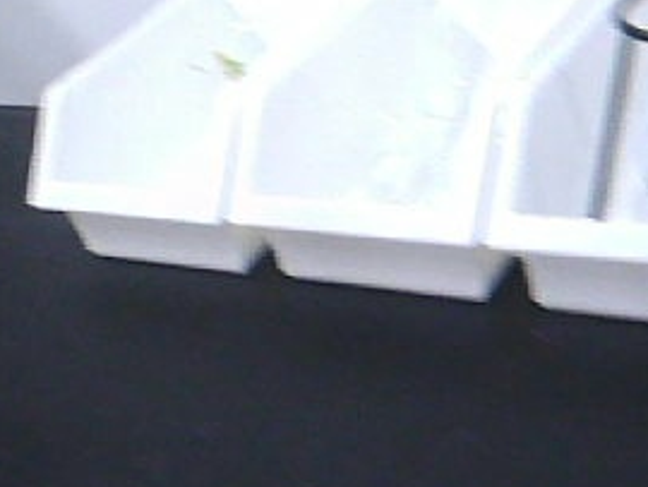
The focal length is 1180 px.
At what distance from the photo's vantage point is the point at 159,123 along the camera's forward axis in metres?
0.840

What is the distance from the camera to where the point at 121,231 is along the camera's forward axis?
0.761 m

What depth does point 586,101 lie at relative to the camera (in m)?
0.635

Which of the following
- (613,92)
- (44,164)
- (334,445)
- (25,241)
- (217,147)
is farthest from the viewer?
(25,241)

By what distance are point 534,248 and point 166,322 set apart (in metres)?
0.236

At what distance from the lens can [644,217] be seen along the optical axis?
0.640m

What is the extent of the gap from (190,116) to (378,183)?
0.576 feet

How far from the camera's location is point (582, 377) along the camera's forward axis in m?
0.580

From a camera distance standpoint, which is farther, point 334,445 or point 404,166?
point 404,166

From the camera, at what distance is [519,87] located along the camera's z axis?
0.603 metres

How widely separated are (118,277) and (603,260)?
1.082ft

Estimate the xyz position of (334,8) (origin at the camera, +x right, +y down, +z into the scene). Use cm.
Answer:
(0.5, -14.7, 76.0)

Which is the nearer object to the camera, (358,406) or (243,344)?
(358,406)

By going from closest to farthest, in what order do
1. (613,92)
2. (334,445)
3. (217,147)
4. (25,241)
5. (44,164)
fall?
(334,445), (613,92), (217,147), (44,164), (25,241)

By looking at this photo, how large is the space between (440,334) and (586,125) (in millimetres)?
130

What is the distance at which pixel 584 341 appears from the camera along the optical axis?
0.604 metres

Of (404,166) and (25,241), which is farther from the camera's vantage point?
(25,241)

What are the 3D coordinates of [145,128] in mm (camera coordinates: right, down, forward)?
(-125, -81, 829)

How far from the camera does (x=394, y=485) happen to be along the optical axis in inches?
21.41

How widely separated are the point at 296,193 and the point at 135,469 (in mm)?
199

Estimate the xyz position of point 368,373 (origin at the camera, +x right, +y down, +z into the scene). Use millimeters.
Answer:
(23, 68, 621)

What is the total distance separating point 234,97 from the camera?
695 mm

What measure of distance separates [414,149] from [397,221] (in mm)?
168
